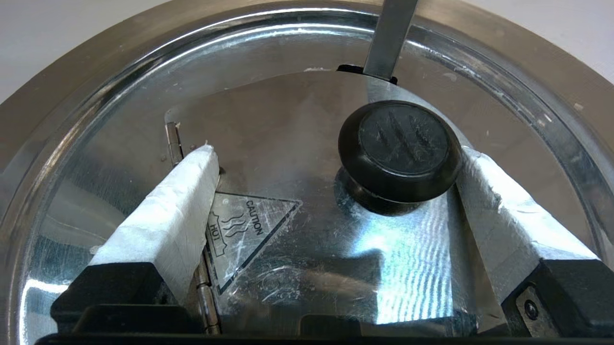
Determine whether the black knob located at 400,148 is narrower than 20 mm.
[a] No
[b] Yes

a

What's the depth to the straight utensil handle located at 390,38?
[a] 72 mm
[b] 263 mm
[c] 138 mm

c

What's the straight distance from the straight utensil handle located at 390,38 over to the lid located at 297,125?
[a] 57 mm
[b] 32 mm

a

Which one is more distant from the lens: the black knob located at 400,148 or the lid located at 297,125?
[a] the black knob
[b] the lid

b

